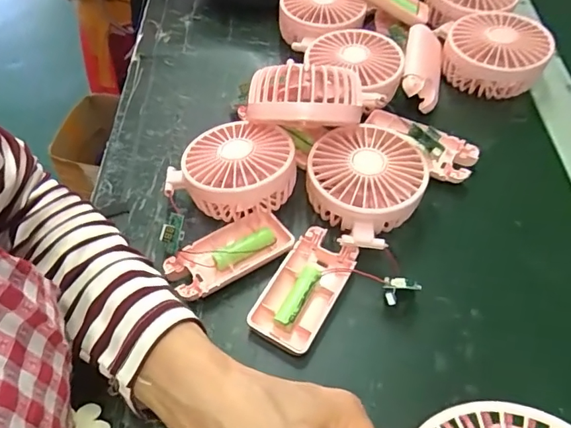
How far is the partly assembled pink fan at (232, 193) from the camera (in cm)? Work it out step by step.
Edge pixels: (228, 122), (228, 284)
True size ~ 12.6 cm
Apparent size = 284 - 122 = 162 px
Focal length ~ 470 px
Depth = focal length * true size / apparent size = 470 * 12.6 / 162 = 36.6 cm
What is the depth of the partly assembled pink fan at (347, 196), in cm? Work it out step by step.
Edge pixels: (390, 129), (281, 348)
True size ~ 18.4 cm
Apparent size = sqrt((390 - 281)**2 + (348 - 129)**2) = 245 px
Depth = focal length * true size / apparent size = 470 * 18.4 / 245 = 35.3 cm
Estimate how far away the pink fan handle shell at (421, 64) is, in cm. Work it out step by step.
Edge pixels: (429, 27), (419, 110)
True size ~ 8.0 cm
Apparent size = sqrt((429 - 419)**2 + (110 - 27)**2) = 84 px
Depth = focal length * true size / apparent size = 470 * 8.0 / 84 = 44.8 cm
